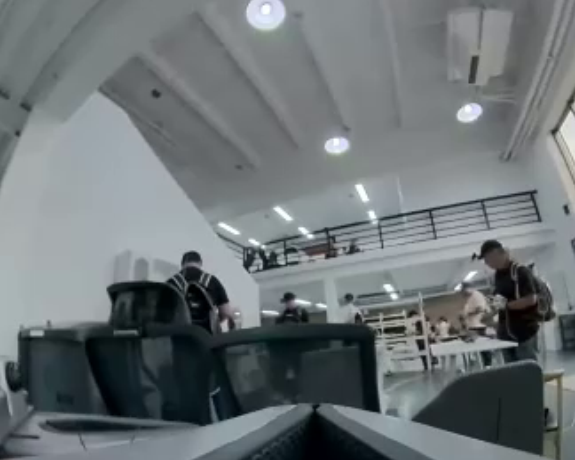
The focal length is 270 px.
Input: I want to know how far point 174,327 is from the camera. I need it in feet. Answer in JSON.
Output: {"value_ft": 2.5}
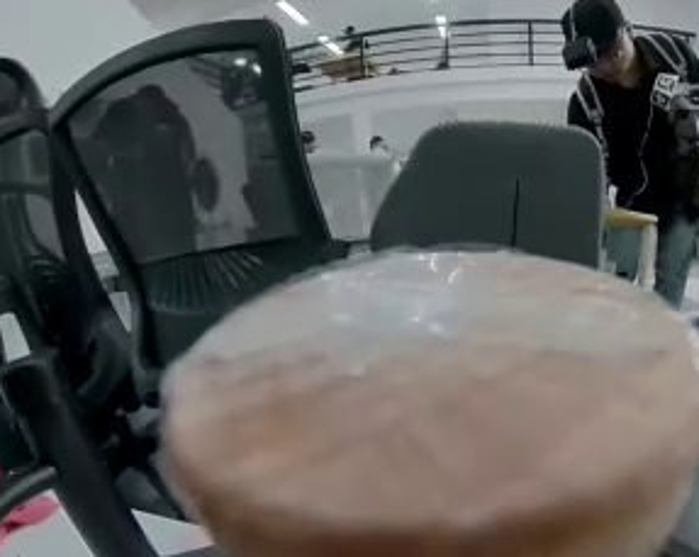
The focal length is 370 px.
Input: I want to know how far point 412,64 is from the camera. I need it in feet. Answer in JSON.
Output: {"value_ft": 15.2}
